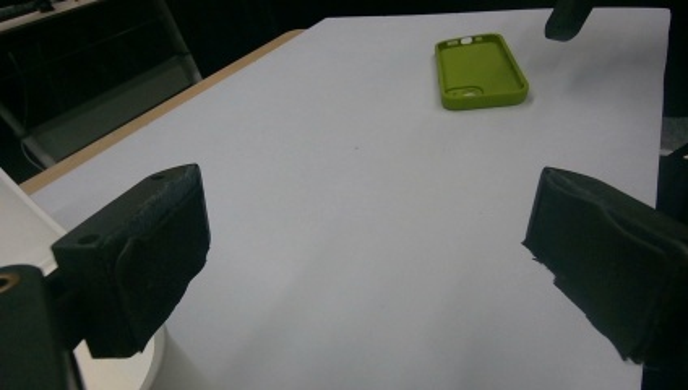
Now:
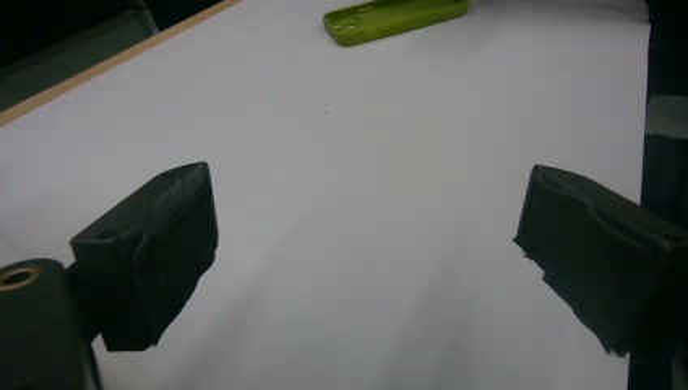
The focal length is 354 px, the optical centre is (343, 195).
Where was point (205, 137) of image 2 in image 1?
[247, 169]
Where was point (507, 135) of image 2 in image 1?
[524, 159]
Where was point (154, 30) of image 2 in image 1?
[196, 72]
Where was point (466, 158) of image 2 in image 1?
[485, 181]
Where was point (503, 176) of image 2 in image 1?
[521, 197]
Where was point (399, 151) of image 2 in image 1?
[423, 177]
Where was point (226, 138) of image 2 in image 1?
[266, 170]
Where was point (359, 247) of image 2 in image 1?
[387, 264]
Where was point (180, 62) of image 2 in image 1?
[224, 103]
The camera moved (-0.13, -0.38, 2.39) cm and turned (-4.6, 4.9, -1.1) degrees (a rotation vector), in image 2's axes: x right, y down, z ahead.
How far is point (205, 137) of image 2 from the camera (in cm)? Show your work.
In image 1: (247, 169)
Lens distortion: small
With the camera's turn undone = (247, 169) rotated by (4.6, -4.9, 1.1) degrees = (213, 137)
Disparity in x = 213 - 205 = 8 px, too small to triangulate
Depth ≈ 28.2 cm
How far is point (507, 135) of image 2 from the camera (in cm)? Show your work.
In image 1: (524, 159)
Lens distortion: small
With the camera's turn undone = (524, 159) rotated by (4.6, -4.9, 1.1) degrees = (490, 135)
Disparity in x = 490 - 507 = -17 px
Pixels from centre = 490 - 343 = 147 px
Depth = (focal length × move right - pixels from centre × move ahead) / disparity = (354 × (-0.13) - 147 × 2.39) / (-17) = (-46.02 - 351.33) / (-17) = -397.35 / (-17) = 23.4 cm
